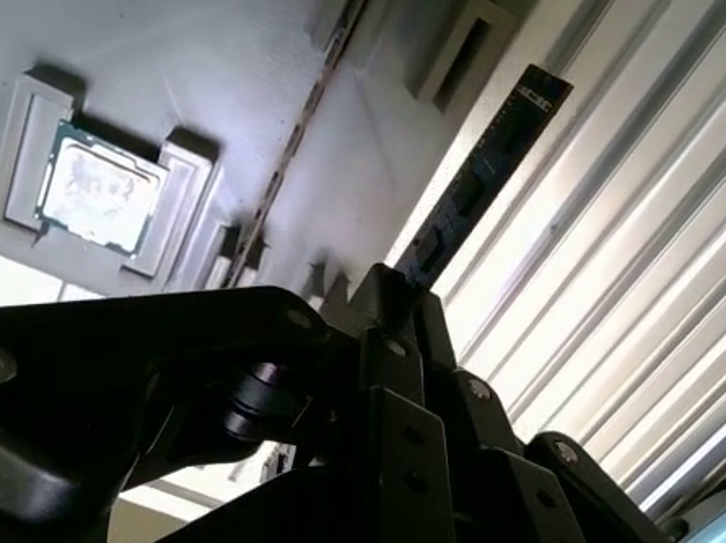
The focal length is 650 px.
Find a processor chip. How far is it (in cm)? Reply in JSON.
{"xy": [101, 191], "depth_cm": 21.8}
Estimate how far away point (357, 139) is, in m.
0.225
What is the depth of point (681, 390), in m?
0.297
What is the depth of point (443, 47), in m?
0.197
